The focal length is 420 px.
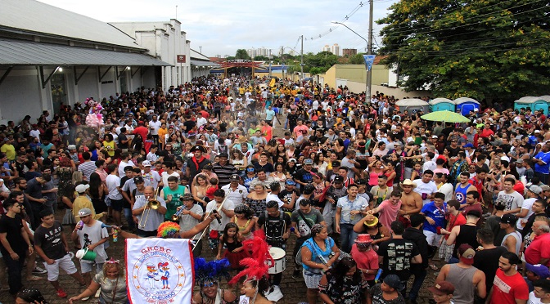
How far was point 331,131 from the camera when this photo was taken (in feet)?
39.6

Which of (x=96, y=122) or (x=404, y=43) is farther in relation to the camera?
(x=404, y=43)

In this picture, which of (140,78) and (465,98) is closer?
(465,98)

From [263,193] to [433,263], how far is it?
319 cm

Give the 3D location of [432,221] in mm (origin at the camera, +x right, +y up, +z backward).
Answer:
(2498, -1109, -6590)

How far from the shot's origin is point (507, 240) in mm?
5516

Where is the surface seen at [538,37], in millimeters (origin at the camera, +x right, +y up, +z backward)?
(14229, 6199, -22406)

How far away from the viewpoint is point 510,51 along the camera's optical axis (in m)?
22.7

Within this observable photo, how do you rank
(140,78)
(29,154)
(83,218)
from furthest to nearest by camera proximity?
(140,78) > (29,154) > (83,218)

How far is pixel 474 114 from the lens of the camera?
58.9 ft

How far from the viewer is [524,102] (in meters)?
20.1

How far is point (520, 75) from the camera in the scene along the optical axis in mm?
22047

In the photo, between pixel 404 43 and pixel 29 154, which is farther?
pixel 404 43

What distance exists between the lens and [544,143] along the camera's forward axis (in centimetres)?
1076

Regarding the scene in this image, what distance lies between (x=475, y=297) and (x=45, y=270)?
21.0 ft

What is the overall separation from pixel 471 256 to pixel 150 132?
1096cm

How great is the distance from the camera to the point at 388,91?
31062 millimetres

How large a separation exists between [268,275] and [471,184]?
4125 millimetres

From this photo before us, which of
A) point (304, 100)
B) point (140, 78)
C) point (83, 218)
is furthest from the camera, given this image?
point (140, 78)

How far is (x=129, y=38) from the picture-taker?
2959 cm

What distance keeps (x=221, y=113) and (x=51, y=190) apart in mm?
13490

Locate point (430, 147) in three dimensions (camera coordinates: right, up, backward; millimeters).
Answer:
(3790, 110, -10156)

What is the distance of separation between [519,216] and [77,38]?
1836 centimetres
